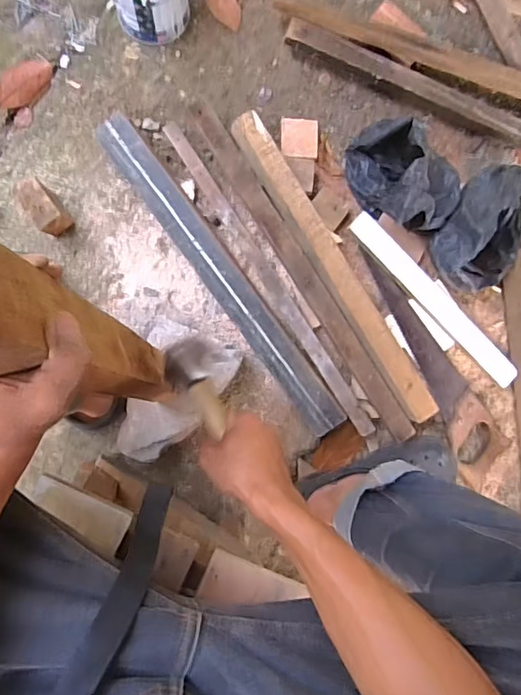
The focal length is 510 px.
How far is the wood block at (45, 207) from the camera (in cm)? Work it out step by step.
Endpoints: (22, 181), (64, 235)
True size ~ 9.8 cm
Apparent size = sqrt((64 - 22)**2 + (235 - 181)**2) = 68 px
Distance = focal length * true size / apparent size = 510 * 9.8 / 68 = 73.5 cm
